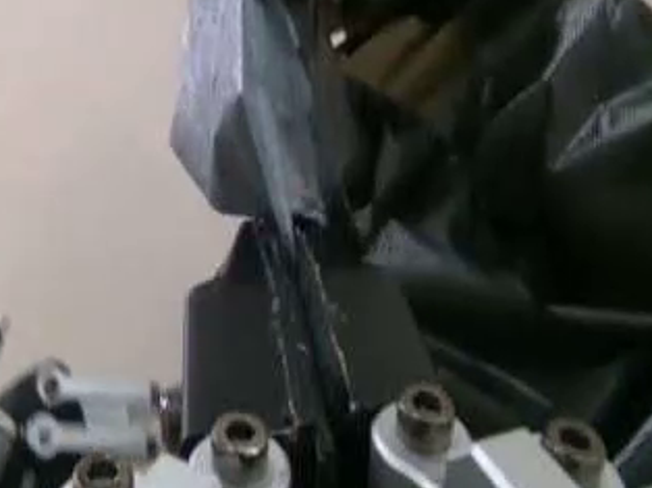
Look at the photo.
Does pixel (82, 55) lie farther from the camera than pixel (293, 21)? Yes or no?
yes
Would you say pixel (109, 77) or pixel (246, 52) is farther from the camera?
pixel (109, 77)
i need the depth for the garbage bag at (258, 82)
roughly 124 millimetres
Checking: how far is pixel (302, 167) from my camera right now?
roughly 123 millimetres
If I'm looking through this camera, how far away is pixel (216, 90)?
roughly 129 millimetres
